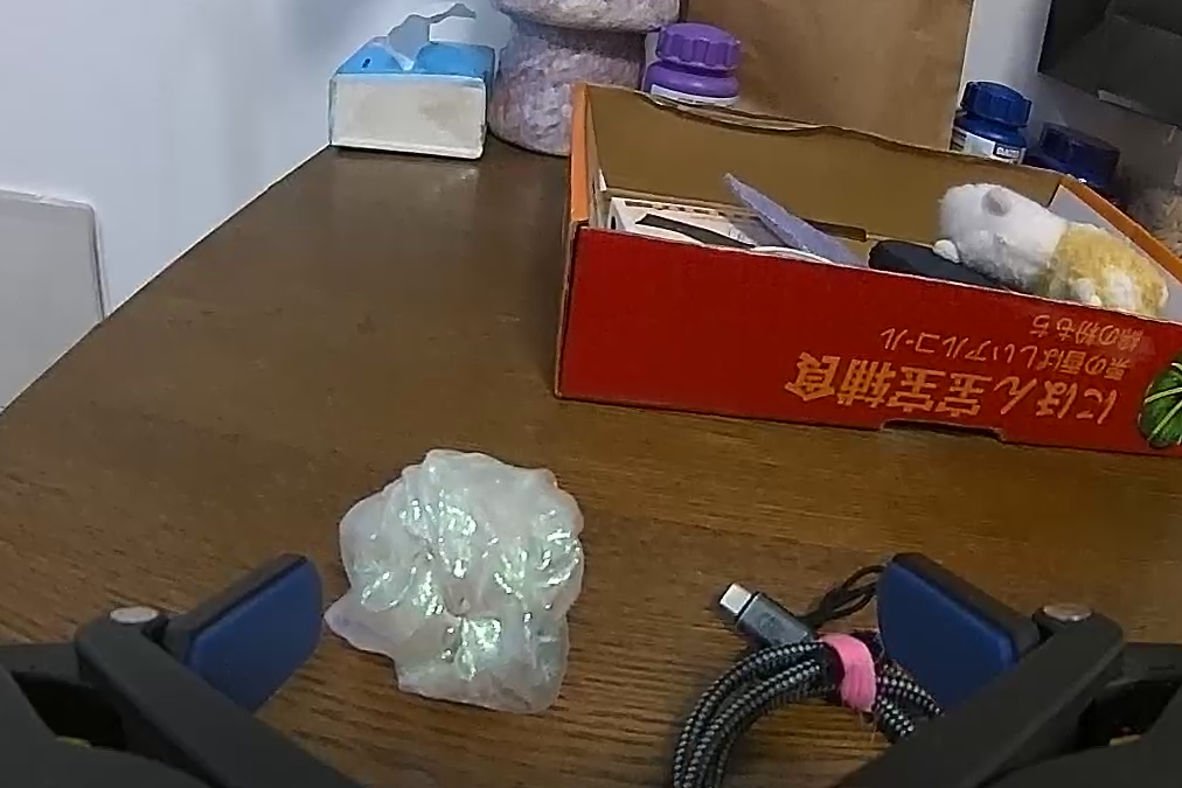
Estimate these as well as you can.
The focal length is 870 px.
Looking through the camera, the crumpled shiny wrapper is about eighteen centimetres away.
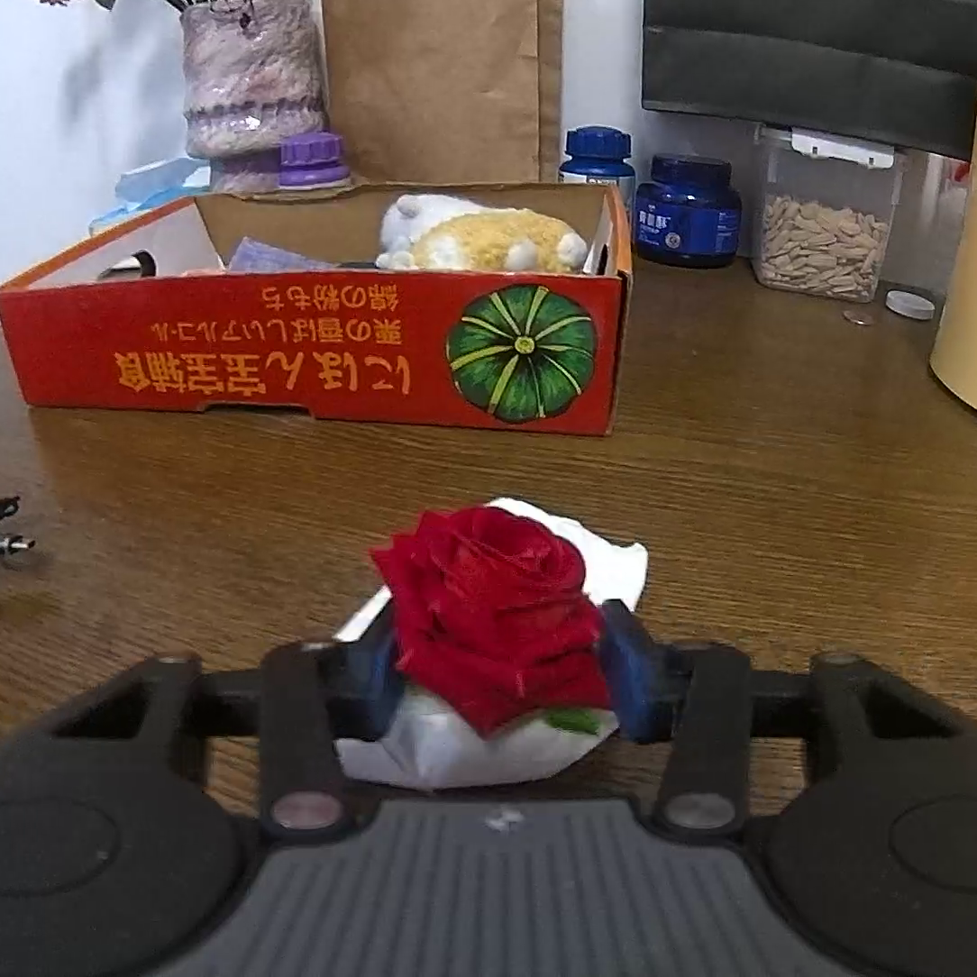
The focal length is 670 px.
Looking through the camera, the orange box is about twenty-seven centimetres away.
